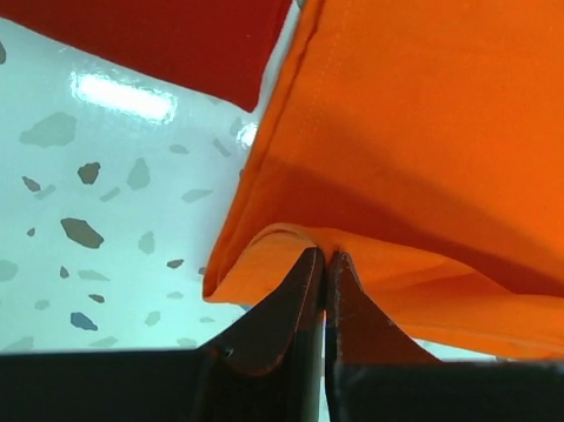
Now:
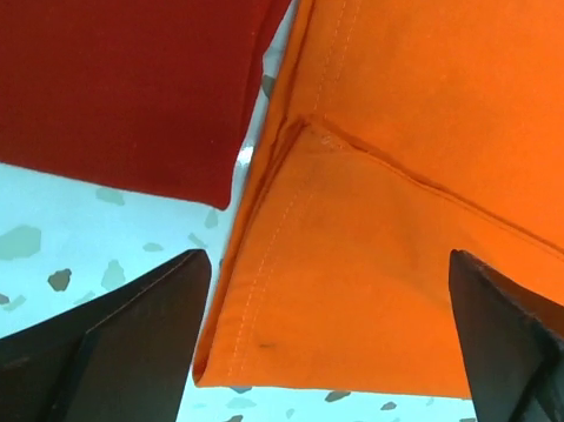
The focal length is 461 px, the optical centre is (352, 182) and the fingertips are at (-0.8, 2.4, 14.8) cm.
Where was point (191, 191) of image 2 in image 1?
[222, 88]
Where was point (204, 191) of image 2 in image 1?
[234, 90]
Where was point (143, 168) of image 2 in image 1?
[181, 57]
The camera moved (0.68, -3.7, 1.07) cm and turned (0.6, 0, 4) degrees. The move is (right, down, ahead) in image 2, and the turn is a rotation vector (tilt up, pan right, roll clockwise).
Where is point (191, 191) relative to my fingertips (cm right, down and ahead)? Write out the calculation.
In image 1: (222, 88)
Lens distortion: small
Corrected for the turn = (222, 88) rotated by (-0.6, 0, -4) degrees = (216, 102)
Disparity in y = 102 - 191 = -89 px
Pixels from centre = 102 - 182 = -80 px
Depth = (focal length · move down - pixels from centre · move ahead) / disparity = (461 · (-3.7) - (-80) · 1.07) / (-89) = (-1705.7 - (-85.6)) / (-89) = -1620.1 / (-89) = 18.2 cm
Right of the camera = (x - centre x) · depth / focal length = (191 - 352) · 18.2 / 461 = -6.4 cm
Down from the camera = (y - centre y) · depth / focal length = (191 - 182) · 18.2 / 461 = 0.4 cm
From the fingertips = (right, down, depth) - fingertips = (-6.4, 0.4, 18.2) - (-0.8, 2.4, 14.8) = (-5.6, -2.0, 3.4) cm
Is that point where the fingertips would close? no
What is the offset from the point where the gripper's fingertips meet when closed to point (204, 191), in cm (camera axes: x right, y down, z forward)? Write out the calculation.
In image 1: (234, 90)
Lens distortion: small
Corrected for the turn = (234, 90) rotated by (-0.6, 0, -4) degrees = (228, 103)
Disparity in y = 103 - 191 = -88 px
Pixels from centre = 103 - 182 = -79 px
Depth = (focal length · move down - pixels from centre · move ahead) / disparity = (461 · (-3.7) - (-79) · 1.07) / (-88) = (-1705.7 - (-84.53)) / (-88) = -1621.17 / (-88) = 18.4 cm
Right of the camera = (x - centre x) · depth / focal length = (204 - 352) · 18.4 / 461 = -5.9 cm
Down from the camera = (y - centre y) · depth / focal length = (191 - 182) · 18.4 / 461 = 0.4 cm
From the fingertips = (right, down, depth) - fingertips = (-5.9, 0.4, 18.4) - (-0.8, 2.4, 14.8) = (-5.1, -2.0, 3.6) cm
Is that point where the fingertips would close? no
